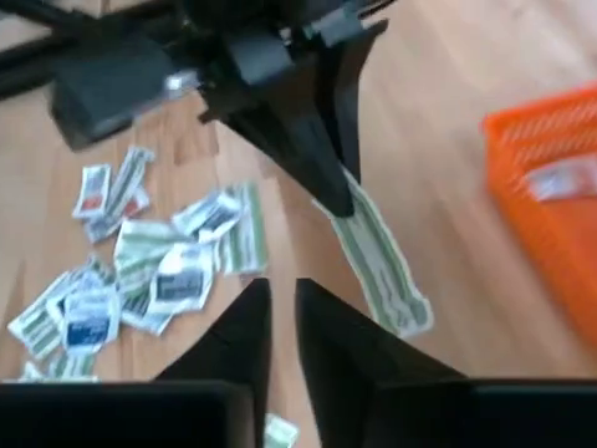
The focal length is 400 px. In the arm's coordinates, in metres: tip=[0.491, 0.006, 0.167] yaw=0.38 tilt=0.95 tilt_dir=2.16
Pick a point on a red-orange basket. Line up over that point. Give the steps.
Red-orange basket: pixel (577, 232)
Going straight down, the gripper lands at: (342, 396)
Gap right in the picture ≈ 0.162 m
Gap up in the picture ≈ 0.093 m
Picture right, in the arm's axes = (cos(yaw), sin(yaw)) = (cos(0.38), sin(0.38)) = (0.929, 0.371)
Picture up, in the arm's axes = (-sin(yaw), cos(yaw)) = (-0.371, 0.929)
Move = gap right * picture right + gap up * picture up = 0.162 * (0.929, 0.371) + 0.093 * (-0.371, 0.929) = (0.116, 0.146) m
Goal = tip + move = (0.491, 0.006) + (0.116, 0.146) = (0.607, 0.152) m
Length of the move = sqrt(0.116^2 + 0.146^2) = 0.186 m
Lined up already (within 0.02 m)? 0.186 >= 0.02, so no
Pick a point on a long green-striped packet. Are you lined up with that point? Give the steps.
Long green-striped packet: pixel (399, 306)
Going straight down, the gripper lands at: (342, 396)
Gap right in the picture ≈ 0.035 m
Gap up in the picture ≈ 0.020 m
Picture right, in the arm's axes = (cos(yaw), sin(yaw)) = (cos(0.38), sin(0.38)) = (0.929, 0.371)
Picture up, in the arm's axes = (-sin(yaw), cos(yaw)) = (-0.371, 0.929)
Move = gap right * picture right + gap up * picture up = 0.035 * (0.929, 0.371) + 0.020 * (-0.371, 0.929) = (0.025, 0.032) m
Goal = tip + move = (0.491, 0.006) + (0.025, 0.032) = (0.516, 0.038) m
Length of the move = sqrt(0.025^2 + 0.032^2) = 0.041 m
Lined up (within 0.02 m)? 0.041 >= 0.02, so no
